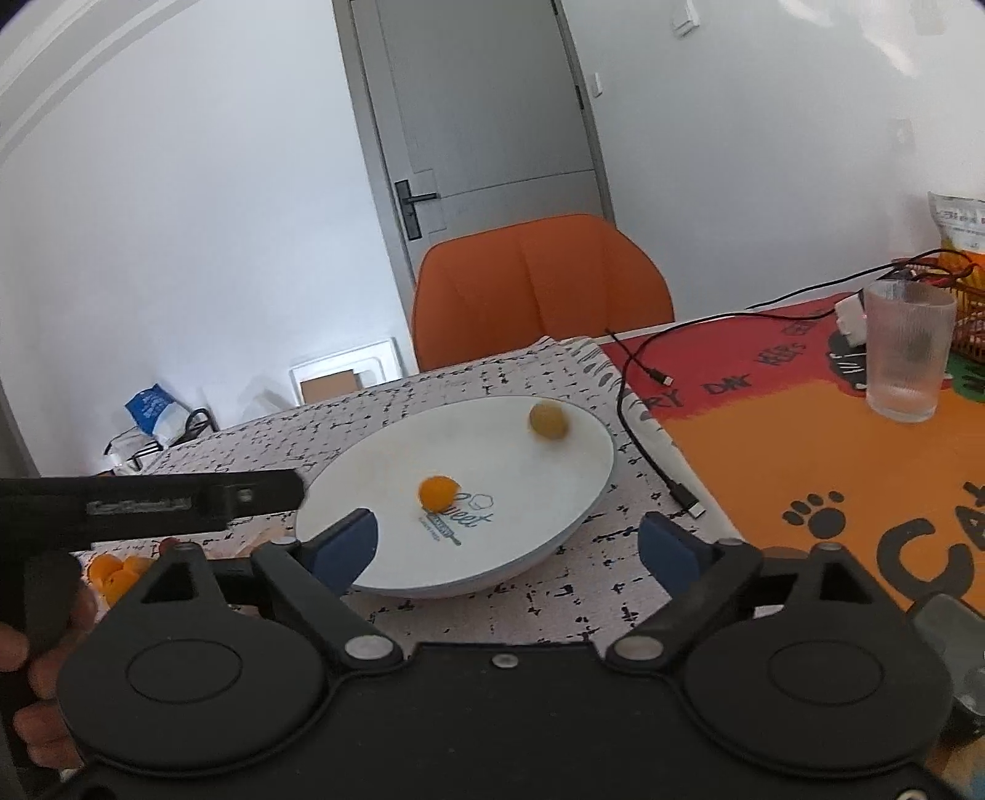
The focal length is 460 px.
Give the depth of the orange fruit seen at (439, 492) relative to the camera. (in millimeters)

Around 301 millimeters.

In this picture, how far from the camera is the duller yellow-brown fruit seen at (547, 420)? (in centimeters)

Around 32.2 centimeters.

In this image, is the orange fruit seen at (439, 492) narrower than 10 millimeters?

No.

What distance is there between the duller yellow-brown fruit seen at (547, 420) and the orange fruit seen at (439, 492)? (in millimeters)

Around 90 millimeters.

